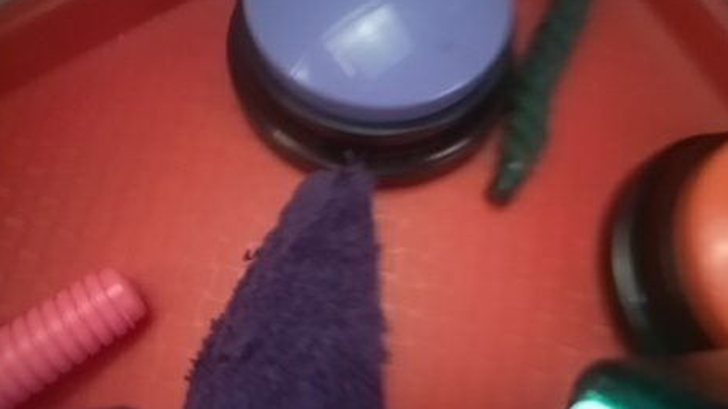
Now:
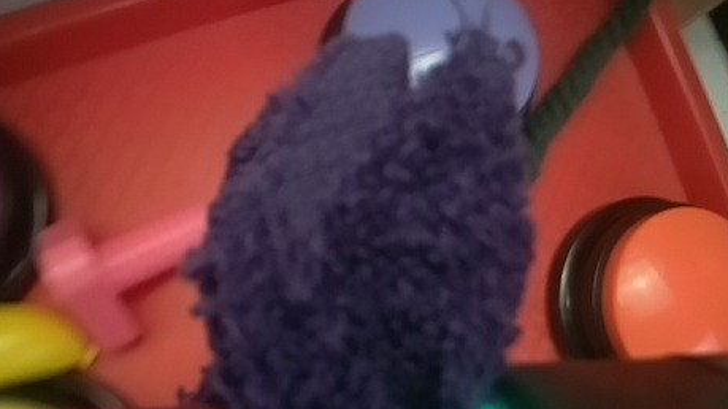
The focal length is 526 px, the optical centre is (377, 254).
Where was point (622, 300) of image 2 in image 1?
[710, 275]
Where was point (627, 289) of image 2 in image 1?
[712, 259]
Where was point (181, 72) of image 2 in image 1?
[64, 112]
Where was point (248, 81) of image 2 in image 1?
[148, 105]
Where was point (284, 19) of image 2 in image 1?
[183, 23]
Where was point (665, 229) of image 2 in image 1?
out of view
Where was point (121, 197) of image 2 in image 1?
[7, 283]
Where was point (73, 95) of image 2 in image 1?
out of view
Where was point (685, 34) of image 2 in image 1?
out of view
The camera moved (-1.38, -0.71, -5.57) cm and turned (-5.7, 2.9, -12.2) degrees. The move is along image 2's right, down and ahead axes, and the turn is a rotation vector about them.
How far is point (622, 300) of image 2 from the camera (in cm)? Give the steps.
In image 1: (710, 275)
Lens distortion: too large to triangulate
Depth by eye: about 18.4 cm
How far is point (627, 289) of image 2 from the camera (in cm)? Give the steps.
In image 1: (712, 259)
Lens distortion: too large to triangulate
Depth by eye: about 18.5 cm
